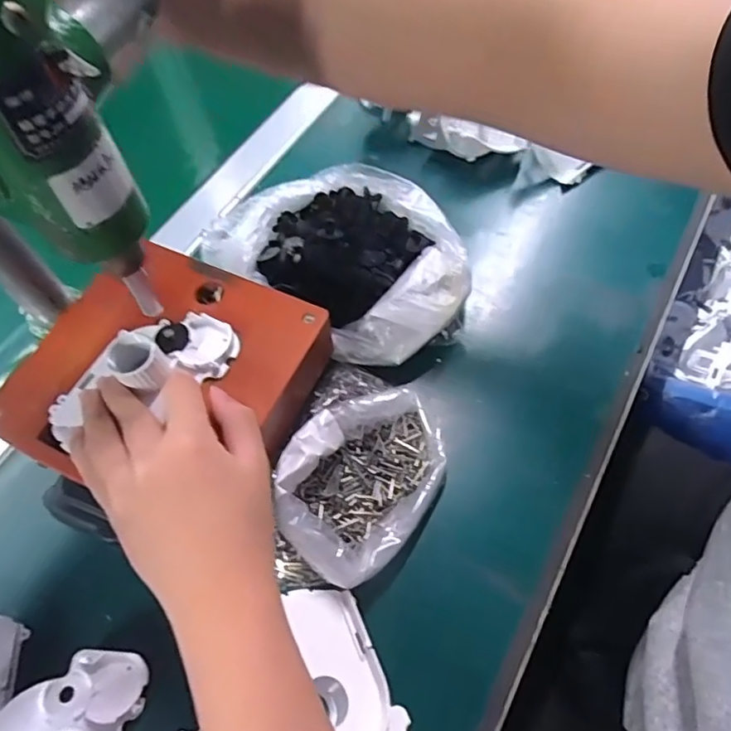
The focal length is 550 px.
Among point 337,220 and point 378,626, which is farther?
point 337,220

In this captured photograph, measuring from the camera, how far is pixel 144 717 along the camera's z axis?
0.973 feet

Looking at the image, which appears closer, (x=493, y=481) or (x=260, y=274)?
(x=493, y=481)

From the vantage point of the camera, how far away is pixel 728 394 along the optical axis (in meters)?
0.530

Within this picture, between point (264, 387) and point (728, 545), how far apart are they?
251 millimetres

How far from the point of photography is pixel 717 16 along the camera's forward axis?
21.5 cm

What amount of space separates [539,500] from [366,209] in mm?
256

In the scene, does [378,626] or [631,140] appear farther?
[378,626]

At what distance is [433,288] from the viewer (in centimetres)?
38.1

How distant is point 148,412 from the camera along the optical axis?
28.8cm

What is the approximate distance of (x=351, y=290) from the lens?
39.2 cm

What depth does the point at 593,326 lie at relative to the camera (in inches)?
16.07

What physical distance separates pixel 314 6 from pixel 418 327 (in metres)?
0.191

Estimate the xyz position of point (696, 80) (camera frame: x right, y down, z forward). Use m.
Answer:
(0.138, -0.119, 0.231)

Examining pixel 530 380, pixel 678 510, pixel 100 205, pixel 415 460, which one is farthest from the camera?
pixel 678 510

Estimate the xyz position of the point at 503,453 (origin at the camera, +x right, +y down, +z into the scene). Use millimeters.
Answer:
(92, 59, 371)

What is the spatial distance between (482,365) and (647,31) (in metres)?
0.225

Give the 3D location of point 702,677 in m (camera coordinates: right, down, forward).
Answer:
(0.153, 0.142, 0.252)

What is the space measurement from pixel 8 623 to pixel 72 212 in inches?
9.54

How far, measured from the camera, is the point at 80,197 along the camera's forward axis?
208 mm

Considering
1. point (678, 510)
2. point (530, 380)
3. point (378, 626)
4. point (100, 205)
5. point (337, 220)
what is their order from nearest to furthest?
point (100, 205)
point (378, 626)
point (530, 380)
point (337, 220)
point (678, 510)

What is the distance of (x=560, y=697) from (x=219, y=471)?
342 mm

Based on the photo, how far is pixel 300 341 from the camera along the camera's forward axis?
12.96 inches
